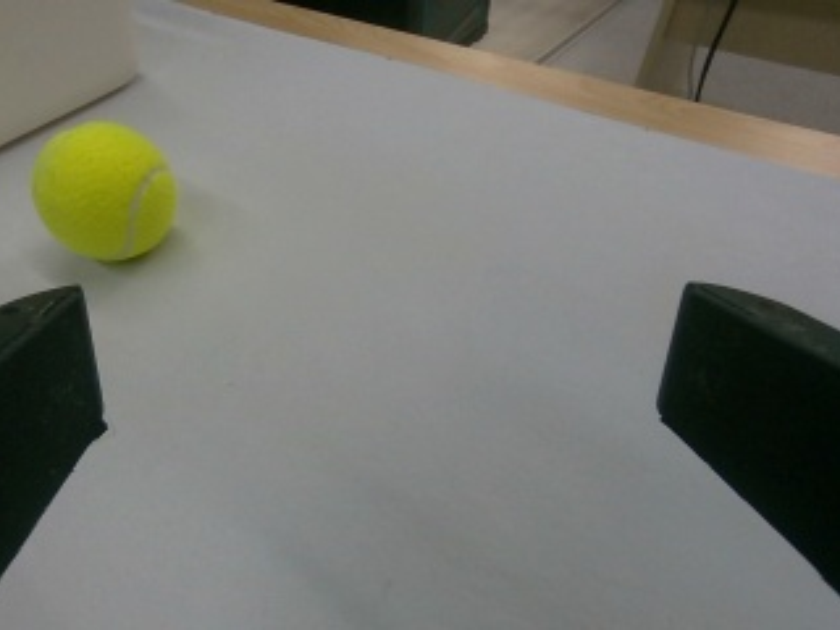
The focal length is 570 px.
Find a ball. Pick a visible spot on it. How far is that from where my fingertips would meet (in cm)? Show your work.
Where the fingertips would meet: at (382, 358), depth ~ 11.2 cm
Ball: at (103, 185), depth ~ 25.5 cm
Forward = object depth - fingertip depth = 25.5 - 11.2 = 14.3 cm
Right of the fingertips ~ -11.3 cm
Down from the fingertips ~ -6.7 cm
Distance = sqrt(forward**2 + right**2 + down**2) = sqrt(14.3**2 + (-11.3)**2 + (-6.7)**2) = 19.4 cm
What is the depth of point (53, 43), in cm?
36.9
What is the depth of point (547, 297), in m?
0.265
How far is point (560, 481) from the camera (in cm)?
20.1
